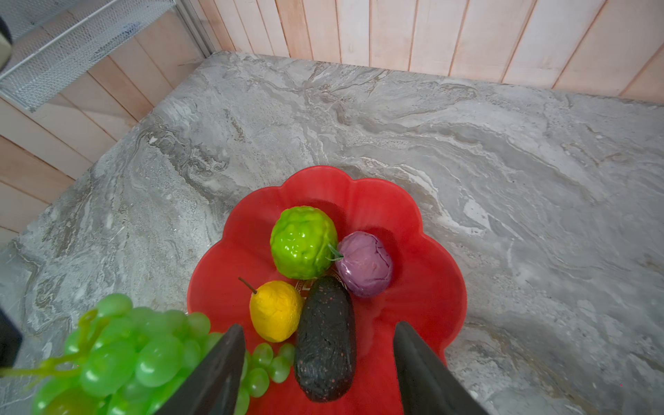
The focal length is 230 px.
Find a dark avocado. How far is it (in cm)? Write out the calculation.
Location: (326, 350)
Endpoints: (297, 336), (355, 341)
Size in pixels = √((355 - 297)² + (341 - 336)²) = 58 px
Physical size ≈ 4.7 cm
Depth = focal length × physical size / size in pixels = 230 × 4.7 / 58 = 18.6 cm
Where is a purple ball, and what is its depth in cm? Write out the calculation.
Location: (365, 267)
Endpoints: (341, 277), (386, 250)
Size in pixels = √((386 - 341)² + (277 - 250)²) = 52 px
Physical size ≈ 4.7 cm
Depth = focal length × physical size / size in pixels = 230 × 4.7 / 52 = 20.8 cm
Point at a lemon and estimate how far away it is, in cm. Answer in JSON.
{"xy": [275, 303], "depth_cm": 21.0}
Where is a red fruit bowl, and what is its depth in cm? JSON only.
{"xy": [367, 205], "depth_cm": 25.7}
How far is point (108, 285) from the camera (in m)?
0.330
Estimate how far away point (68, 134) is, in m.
0.505
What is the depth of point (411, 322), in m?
0.205
